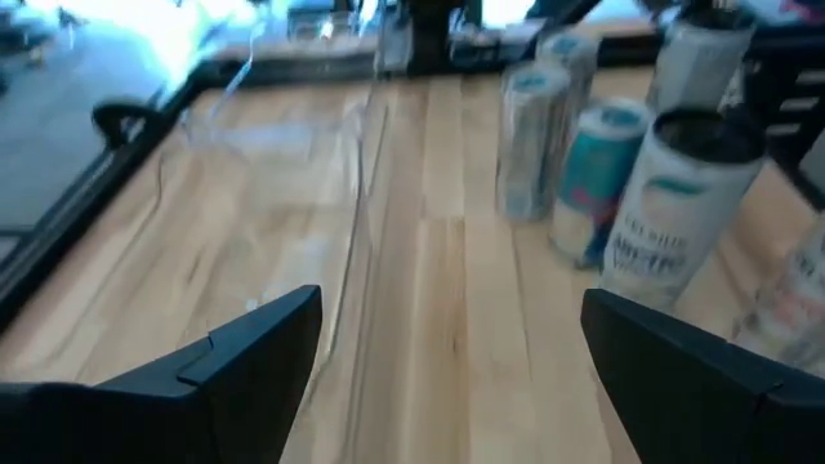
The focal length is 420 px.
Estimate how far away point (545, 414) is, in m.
0.280
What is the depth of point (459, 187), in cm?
44.6
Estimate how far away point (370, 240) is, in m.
0.404
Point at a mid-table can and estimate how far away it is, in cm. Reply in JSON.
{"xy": [534, 135], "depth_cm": 33.4}
